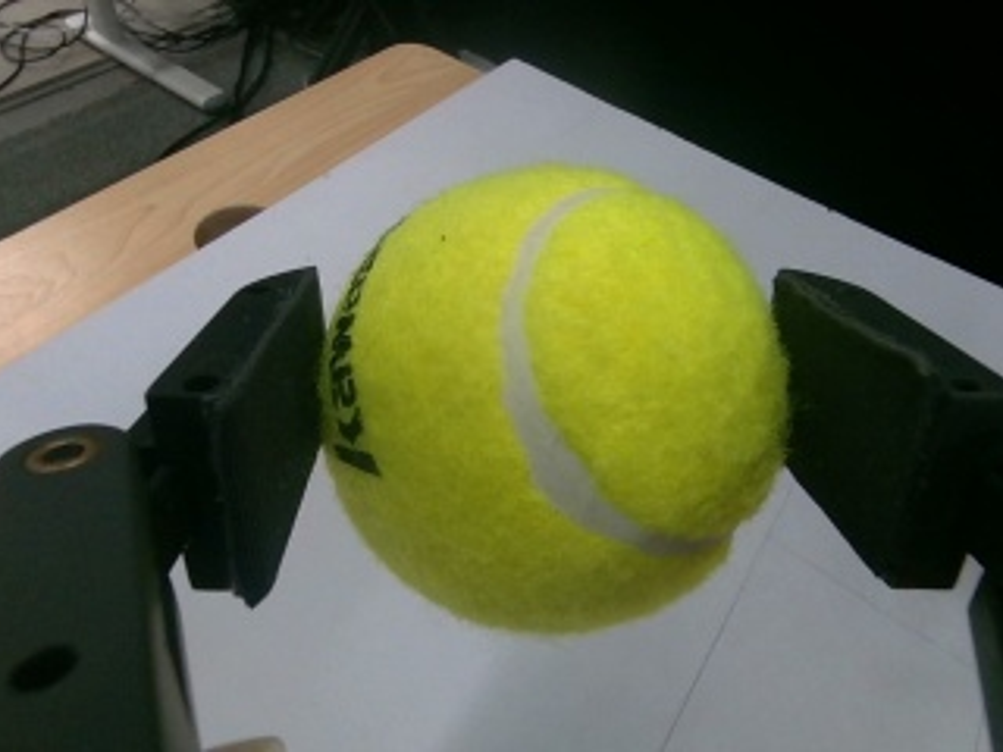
Input: Jaw opening for the yellow tennis ball near [559, 402]?
Output: 6.6 cm
Input: What is the distance between the camera and the yellow tennis ball near [559, 402]?
Output: 8.2 cm
